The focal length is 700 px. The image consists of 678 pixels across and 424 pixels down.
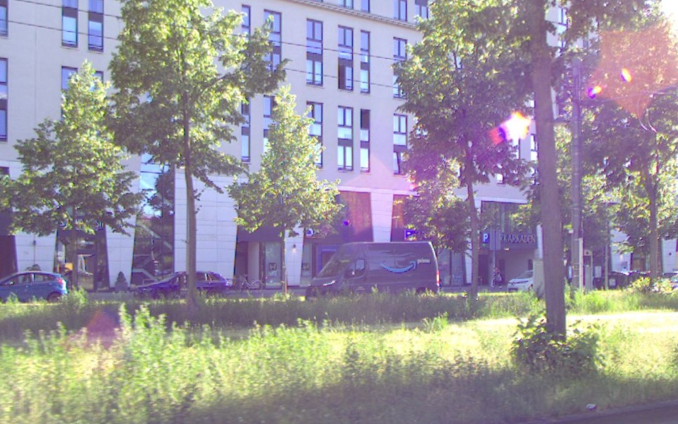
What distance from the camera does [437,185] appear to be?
3885cm

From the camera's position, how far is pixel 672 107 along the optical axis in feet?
93.3

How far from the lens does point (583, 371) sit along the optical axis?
7.86m

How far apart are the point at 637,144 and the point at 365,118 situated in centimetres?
2691

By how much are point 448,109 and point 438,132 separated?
2.88m

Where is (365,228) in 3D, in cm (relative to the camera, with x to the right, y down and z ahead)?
(191, 119, 5235)

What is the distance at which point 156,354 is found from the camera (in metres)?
5.99

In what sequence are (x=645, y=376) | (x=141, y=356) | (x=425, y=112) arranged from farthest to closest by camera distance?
1. (x=425, y=112)
2. (x=645, y=376)
3. (x=141, y=356)

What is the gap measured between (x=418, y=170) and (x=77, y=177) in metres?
14.1

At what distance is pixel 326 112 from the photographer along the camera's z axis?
50.8m

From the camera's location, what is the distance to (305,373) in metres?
6.32

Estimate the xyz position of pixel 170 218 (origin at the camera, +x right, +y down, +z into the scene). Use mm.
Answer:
(-10745, 376, 43579)

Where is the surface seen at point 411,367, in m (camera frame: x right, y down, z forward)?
(0.70, 1.48, 6.92)

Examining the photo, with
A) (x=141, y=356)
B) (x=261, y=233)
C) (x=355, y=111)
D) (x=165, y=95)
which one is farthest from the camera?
(x=355, y=111)

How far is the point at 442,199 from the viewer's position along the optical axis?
38408mm

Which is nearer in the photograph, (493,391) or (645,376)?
(493,391)

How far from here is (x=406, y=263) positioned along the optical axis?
3033cm

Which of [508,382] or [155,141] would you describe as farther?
[155,141]

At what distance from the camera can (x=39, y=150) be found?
25395 millimetres

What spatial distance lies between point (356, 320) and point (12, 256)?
113ft

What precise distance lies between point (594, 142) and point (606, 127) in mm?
1223

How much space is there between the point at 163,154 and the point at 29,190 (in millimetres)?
11378

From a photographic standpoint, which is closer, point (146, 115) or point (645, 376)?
point (645, 376)
